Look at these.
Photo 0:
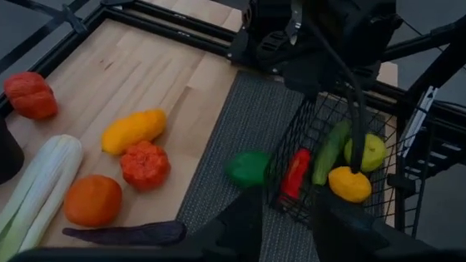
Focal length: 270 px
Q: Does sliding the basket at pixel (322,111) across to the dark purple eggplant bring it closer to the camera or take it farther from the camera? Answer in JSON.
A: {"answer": "closer"}
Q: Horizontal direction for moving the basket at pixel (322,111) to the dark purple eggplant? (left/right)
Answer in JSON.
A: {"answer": "left"}
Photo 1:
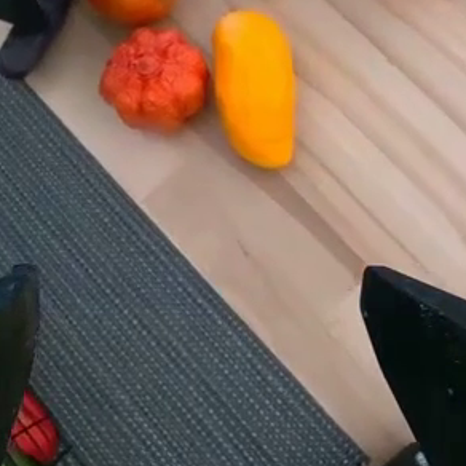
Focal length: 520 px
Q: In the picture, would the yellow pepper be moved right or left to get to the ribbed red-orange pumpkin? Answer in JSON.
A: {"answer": "left"}
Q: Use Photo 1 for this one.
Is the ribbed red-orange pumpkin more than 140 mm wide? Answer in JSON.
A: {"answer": false}
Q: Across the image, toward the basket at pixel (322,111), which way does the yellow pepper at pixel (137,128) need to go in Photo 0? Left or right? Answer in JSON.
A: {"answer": "right"}
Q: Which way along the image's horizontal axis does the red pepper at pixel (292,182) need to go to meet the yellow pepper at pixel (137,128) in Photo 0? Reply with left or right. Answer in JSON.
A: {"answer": "left"}
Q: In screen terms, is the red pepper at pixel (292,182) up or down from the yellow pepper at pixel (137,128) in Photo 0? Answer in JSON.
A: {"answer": "down"}
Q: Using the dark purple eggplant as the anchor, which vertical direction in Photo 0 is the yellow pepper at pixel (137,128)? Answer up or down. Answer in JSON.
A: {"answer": "up"}
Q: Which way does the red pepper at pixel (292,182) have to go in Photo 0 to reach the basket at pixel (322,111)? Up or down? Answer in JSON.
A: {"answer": "up"}
